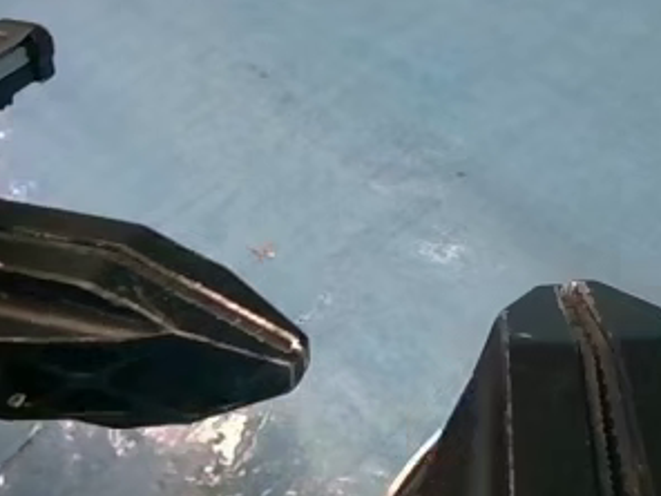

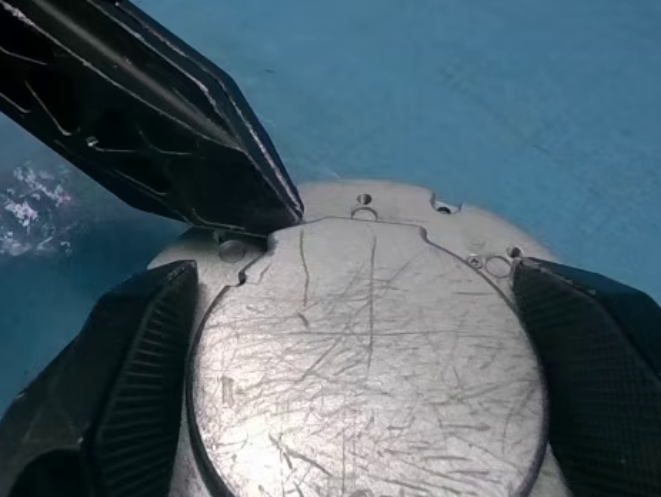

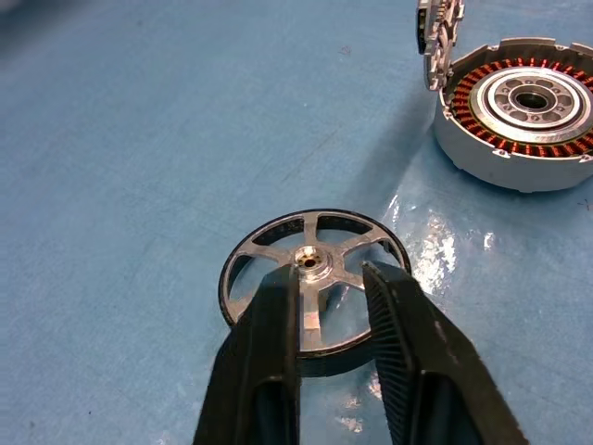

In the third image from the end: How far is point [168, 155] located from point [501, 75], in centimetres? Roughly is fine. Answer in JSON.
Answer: {"result_cm": 11}
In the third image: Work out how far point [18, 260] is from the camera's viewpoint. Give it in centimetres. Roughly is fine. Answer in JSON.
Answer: {"result_cm": 22}
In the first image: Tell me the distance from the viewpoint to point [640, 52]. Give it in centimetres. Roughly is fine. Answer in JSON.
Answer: {"result_cm": 26}
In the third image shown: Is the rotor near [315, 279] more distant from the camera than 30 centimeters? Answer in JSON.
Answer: {"result": false}
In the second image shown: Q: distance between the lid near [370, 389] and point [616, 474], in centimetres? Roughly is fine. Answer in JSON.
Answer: {"result_cm": 3}
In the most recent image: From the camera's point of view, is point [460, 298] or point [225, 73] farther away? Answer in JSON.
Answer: {"result": "point [225, 73]"}
